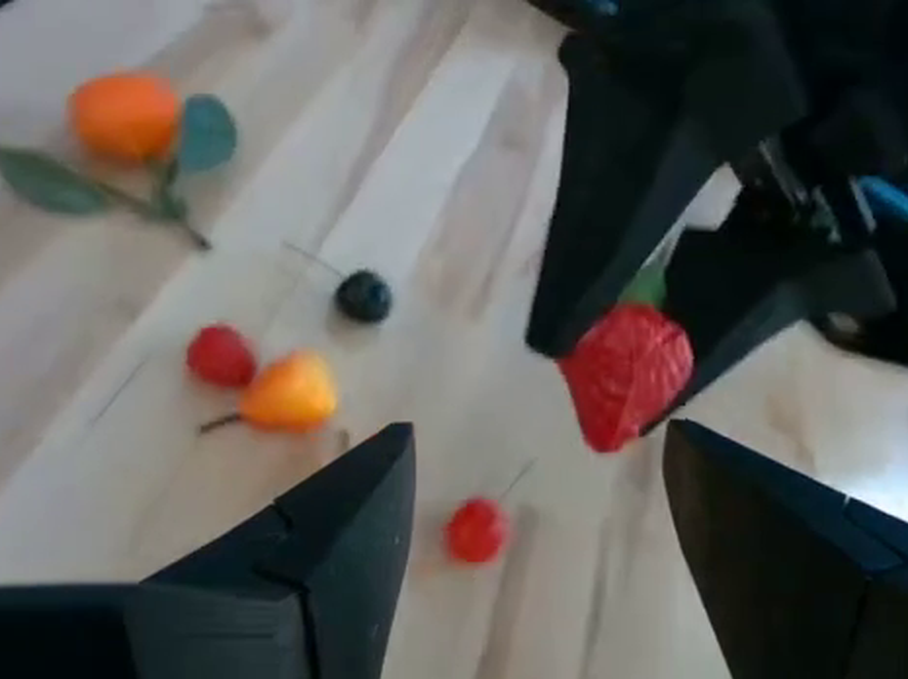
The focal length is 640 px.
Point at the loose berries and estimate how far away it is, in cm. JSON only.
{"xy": [221, 356], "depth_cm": 24.1}
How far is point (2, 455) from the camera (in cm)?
21.1
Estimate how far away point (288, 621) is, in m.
0.056
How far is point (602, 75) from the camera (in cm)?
15.2
